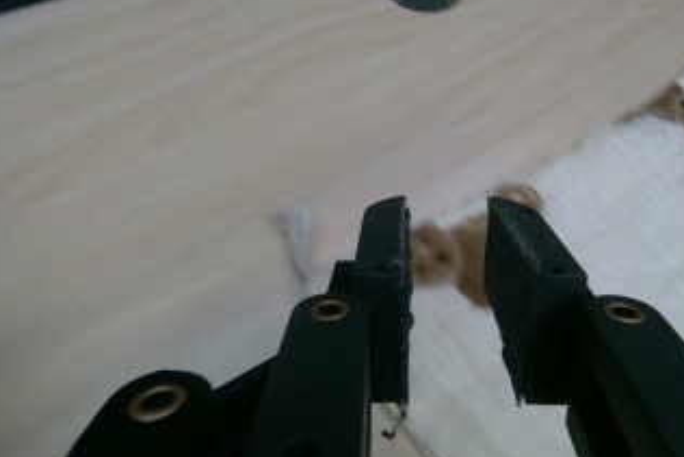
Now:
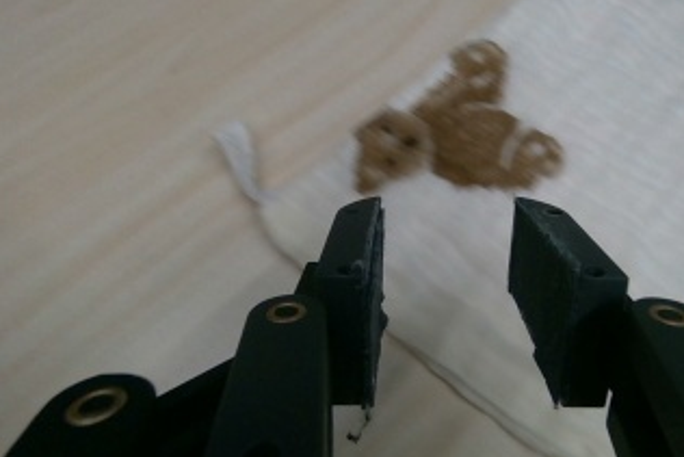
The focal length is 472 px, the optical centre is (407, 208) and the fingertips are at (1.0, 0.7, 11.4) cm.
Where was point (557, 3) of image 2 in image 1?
[594, 166]
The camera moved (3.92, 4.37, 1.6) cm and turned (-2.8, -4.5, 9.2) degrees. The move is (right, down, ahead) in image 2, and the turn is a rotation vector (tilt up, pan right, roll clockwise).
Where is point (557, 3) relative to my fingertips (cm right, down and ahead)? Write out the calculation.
Match in image 1: (594, 166)
Lens distortion: small
With the camera's turn undone = (594, 166) rotated by (2.8, 4.5, -9.2) degrees = (628, 107)
Parallax in y = 107 − 3 = 104 px
Pixels from centre = 107 − 208 = -101 px
Depth = (focal length × move down − pixels from centre × move ahead) / parallax = (472 × 4.37 − (-101) × 1.6) / 104 = (2062.64 − (-161.6)) / 104 = 2224.24 / 104 = 21.4 cm
Right of the camera = (x − centre x) × depth / focal length = (557 − 407) × 21.4 / 472 = 6.8 cm
Down from the camera = (y − centre y) × depth / focal length = (3 − 208) × 21.4 / 472 = -9.3 cm
From the fingertips = (right, down, depth) − fingertips = (6.8, -9.3, 21.4) − (1.0, 0.7, 11.4) = (5.8, -10.0, 10.0) cm
Between the fingers? no
